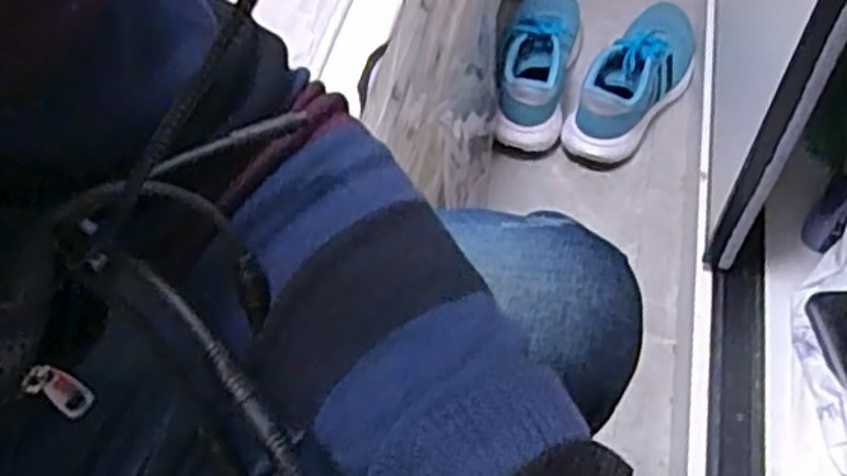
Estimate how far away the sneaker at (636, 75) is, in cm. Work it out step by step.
Edge pixels: (688, 15), (572, 158)
Physical span across the view ≈ 25.5 cm
Apparent span = √((688 - 572)² + (158 - 15)²) = 184 px
Focal length ≈ 860 px
Distance = focal length · physical span / apparent span = 860 · 25.5 / 184 = 119.2 cm
